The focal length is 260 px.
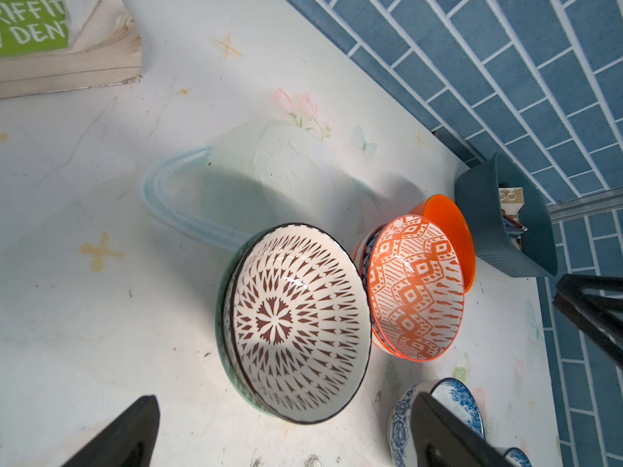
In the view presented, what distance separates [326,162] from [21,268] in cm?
27.3

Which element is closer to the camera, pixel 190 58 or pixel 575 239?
pixel 190 58

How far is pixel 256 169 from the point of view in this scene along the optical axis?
24.8 cm

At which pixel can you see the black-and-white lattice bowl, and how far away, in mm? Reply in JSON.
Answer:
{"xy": [297, 323], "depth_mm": 209}

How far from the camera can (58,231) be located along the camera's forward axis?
0.480 feet

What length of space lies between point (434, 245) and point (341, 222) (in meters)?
0.10

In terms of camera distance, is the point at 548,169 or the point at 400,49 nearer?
the point at 400,49

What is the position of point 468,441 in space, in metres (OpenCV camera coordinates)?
(0.039, 0.050, 0.068)

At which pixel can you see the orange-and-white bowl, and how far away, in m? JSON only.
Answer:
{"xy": [415, 287], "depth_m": 0.284}

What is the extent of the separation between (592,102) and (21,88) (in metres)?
0.69

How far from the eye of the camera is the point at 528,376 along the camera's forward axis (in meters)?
0.54

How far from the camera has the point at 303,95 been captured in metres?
0.31

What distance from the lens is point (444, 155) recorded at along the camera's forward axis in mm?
505

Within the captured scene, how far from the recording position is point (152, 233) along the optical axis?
0.587 ft

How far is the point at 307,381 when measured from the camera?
0.18m

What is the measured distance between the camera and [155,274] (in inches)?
6.86

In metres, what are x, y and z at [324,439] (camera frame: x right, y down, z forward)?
(0.011, 0.176, 0.230)

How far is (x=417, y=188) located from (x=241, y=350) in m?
0.36

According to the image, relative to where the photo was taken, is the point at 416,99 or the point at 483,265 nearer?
the point at 416,99
